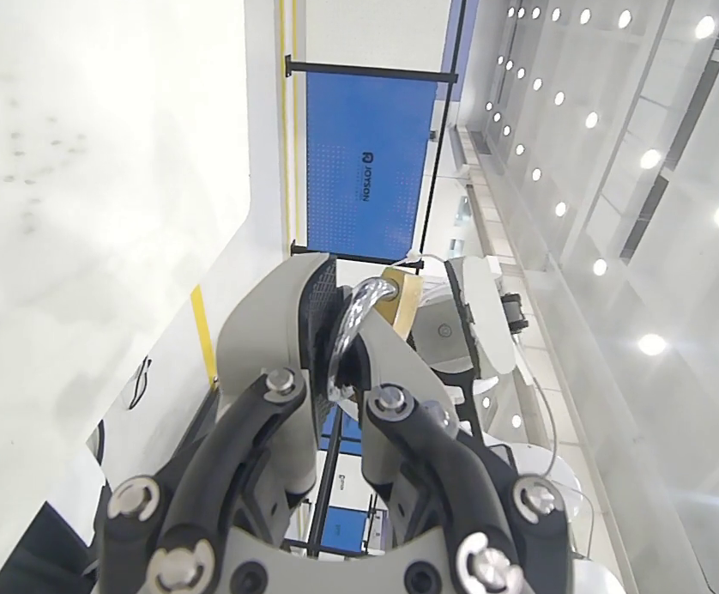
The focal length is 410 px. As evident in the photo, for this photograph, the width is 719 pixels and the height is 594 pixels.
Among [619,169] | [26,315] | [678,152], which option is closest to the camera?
[26,315]

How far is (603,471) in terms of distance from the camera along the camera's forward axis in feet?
25.008

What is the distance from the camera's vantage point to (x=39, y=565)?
2.170 feet

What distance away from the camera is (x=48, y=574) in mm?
675

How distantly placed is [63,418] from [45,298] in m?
0.107

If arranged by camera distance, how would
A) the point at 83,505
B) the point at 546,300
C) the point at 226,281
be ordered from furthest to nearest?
the point at 546,300 → the point at 226,281 → the point at 83,505

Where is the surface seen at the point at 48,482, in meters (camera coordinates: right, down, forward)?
(-0.247, 0.147, 0.306)

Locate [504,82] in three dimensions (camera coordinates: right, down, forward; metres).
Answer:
(3.758, -5.528, 10.605)

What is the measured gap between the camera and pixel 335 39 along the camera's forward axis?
2.769m

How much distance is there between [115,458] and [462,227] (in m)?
8.749

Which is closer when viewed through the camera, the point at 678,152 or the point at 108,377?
the point at 108,377

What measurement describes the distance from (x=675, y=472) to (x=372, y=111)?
7407 mm

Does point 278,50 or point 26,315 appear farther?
point 278,50

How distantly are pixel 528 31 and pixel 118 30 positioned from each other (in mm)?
12484

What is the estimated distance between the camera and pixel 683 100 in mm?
7063

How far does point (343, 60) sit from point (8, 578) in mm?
3116

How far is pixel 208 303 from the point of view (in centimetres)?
232.2

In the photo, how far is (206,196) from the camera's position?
507 mm

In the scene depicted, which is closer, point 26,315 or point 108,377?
point 26,315

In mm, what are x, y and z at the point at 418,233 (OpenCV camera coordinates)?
(524, -570, 3694)

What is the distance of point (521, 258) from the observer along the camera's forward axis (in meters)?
9.955

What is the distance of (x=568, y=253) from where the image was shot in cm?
898.5

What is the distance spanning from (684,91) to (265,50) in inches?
315.36
